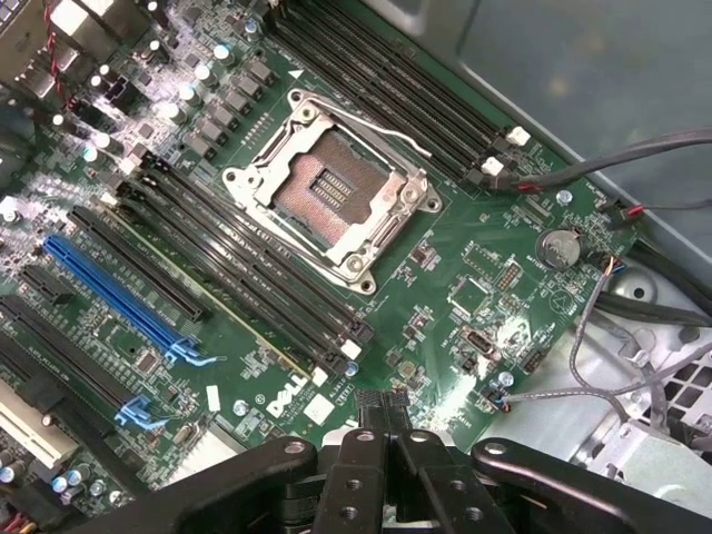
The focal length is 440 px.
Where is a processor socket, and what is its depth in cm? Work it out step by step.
Location: (327, 186)
Edge pixels: (275, 135), (398, 233)
Size in the image = √((398 - 275)² + (233 - 135)²) = 157 px
Actual size ≈ 8.4 cm
Depth = focal length × actual size / size in the image = 440 × 8.4 / 157 = 23.5 cm
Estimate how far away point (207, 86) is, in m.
0.239
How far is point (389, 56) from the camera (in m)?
0.234
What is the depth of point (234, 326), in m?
0.236
